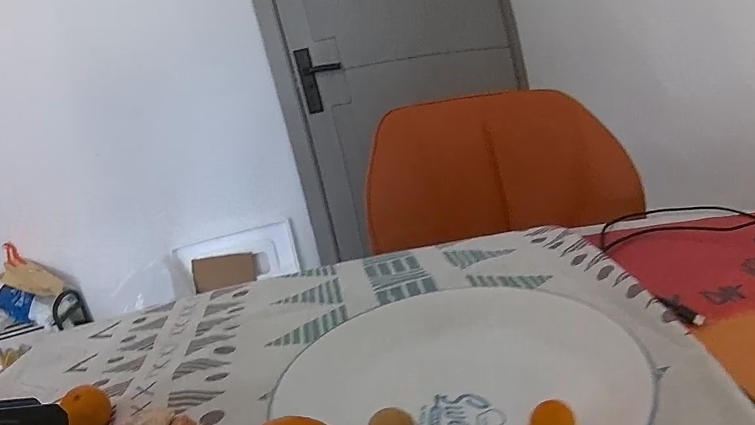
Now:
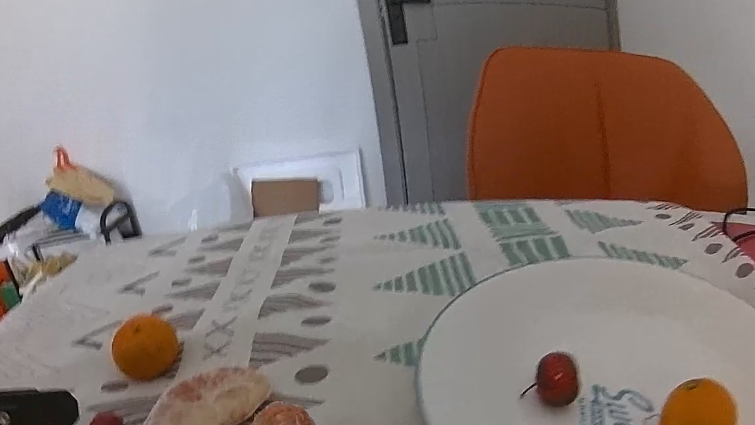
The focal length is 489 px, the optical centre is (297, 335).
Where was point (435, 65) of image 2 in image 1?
[351, 128]
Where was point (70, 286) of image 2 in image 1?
[24, 371]
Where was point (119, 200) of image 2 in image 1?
[69, 289]
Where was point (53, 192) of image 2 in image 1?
[6, 286]
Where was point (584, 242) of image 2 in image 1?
[453, 278]
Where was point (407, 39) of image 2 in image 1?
[323, 107]
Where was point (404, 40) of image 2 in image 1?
[320, 108]
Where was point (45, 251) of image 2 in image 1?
[4, 344]
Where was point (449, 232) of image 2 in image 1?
[335, 289]
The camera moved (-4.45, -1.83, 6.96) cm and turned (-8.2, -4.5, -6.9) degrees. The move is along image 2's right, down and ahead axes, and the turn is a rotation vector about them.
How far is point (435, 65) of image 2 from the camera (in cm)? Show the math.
Match in image 1: (351, 128)
Lens distortion: too large to triangulate
Depth ≈ 135.5 cm
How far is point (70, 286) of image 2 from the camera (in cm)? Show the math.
Match in image 1: (24, 371)
Lens distortion: too large to triangulate
Depth ≈ 46.6 cm
